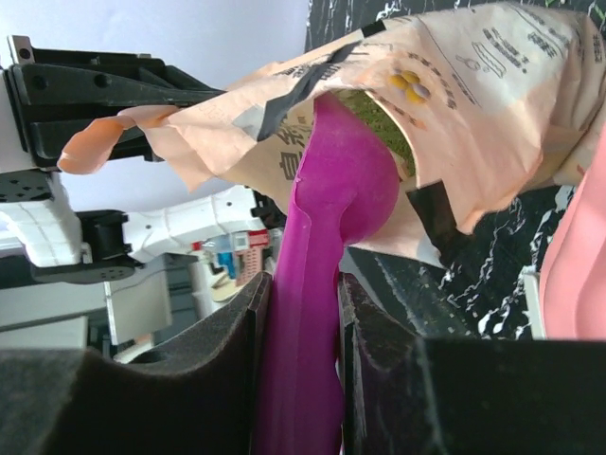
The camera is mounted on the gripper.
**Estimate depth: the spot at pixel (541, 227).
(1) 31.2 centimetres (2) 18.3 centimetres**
(1)

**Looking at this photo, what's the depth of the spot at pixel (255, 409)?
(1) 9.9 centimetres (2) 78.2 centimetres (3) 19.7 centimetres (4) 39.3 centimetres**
(1)

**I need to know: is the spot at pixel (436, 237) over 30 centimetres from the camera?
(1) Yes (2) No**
(2)

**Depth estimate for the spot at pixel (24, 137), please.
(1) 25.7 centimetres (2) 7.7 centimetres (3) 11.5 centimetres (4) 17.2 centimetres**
(1)

